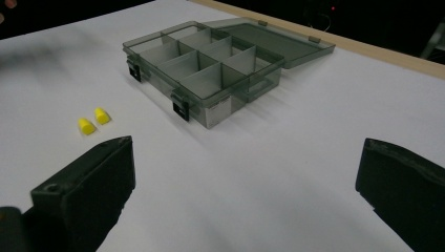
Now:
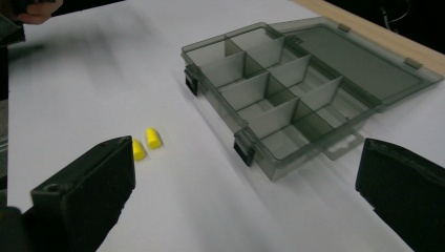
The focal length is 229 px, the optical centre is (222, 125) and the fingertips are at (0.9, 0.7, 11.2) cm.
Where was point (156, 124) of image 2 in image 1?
[103, 105]
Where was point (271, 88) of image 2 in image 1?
[202, 63]
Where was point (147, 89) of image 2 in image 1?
[94, 83]
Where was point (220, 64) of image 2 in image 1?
[158, 51]
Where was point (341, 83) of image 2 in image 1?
[256, 52]
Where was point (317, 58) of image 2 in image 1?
[237, 37]
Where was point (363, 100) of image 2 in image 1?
[272, 59]
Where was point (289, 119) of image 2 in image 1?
[219, 84]
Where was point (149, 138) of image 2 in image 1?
[97, 113]
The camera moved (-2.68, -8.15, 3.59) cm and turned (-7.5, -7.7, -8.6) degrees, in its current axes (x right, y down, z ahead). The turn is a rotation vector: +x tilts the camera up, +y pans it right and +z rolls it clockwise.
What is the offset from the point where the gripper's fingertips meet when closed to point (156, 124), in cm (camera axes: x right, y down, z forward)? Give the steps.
Match in image 1: (103, 105)
Lens distortion: small
Without the rotation = (103, 105) rotated by (7.5, 7.7, 8.6) degrees = (144, 61)
Shift in y = 61 - 124 = -63 px
Pixels from centre = 61 - 125 = -64 px
Depth = (focal length · move down - pixels from centre · move ahead) / shift = (229 · (-8.15) - (-64) · 3.59) / (-63) = (-1866.35 - (-229.76)) / (-63) = -1636.59 / (-63) = 26.0 cm
Right of the camera = (x - centre x) · depth / focal length = (156 - 222) · 26.0 / 229 = -7.5 cm
Down from the camera = (y - centre y) · depth / focal length = (124 - 125) · 26.0 / 229 = -0.1 cm
Offset = (right, down, depth) - fingertips = (-7.5, -0.1, 26.0) - (0.9, 0.7, 11.2) = (-8.4, -0.8, 14.8) cm
Between the fingers? no
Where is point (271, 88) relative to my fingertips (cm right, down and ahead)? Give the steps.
Match in image 1: (202, 63)
Lens distortion: small
Without the rotation = (202, 63) rotated by (7.5, 7.7, 8.6) degrees = (245, 29)
Shift in y = 29 - 88 = -59 px
Pixels from centre = 29 - 125 = -96 px
Depth = (focal length · move down - pixels from centre · move ahead) / shift = (229 · (-8.15) - (-96) · 3.59) / (-59) = (-1866.35 - (-344.64)) / (-59) = -1521.71 / (-59) = 25.8 cm
Right of the camera = (x - centre x) · depth / focal length = (271 - 222) · 25.8 / 229 = 5.5 cm
Down from the camera = (y - centre y) · depth / focal length = (88 - 125) · 25.8 / 229 = -4.2 cm
Offset = (right, down, depth) - fingertips = (5.5, -4.2, 25.8) - (0.9, 0.7, 11.2) = (4.6, -4.9, 14.6) cm
Between the fingers? no
